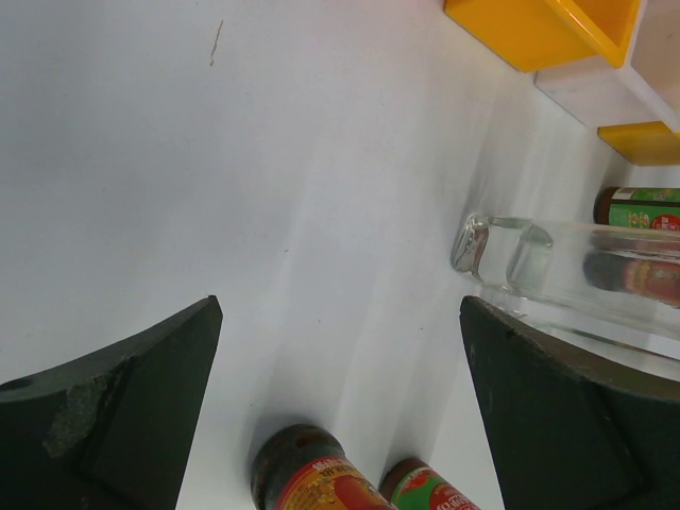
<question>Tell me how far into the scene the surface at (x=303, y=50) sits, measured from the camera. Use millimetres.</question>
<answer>248 mm</answer>
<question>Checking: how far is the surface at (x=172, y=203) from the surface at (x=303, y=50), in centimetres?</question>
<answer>12.0 cm</answer>
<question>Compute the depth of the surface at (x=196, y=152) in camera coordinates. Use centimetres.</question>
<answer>22.5 cm</answer>
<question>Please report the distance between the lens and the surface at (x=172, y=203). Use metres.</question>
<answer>0.222 m</answer>
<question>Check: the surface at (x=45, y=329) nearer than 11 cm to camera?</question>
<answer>no</answer>
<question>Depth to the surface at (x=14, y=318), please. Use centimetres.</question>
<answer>19.2 cm</answer>
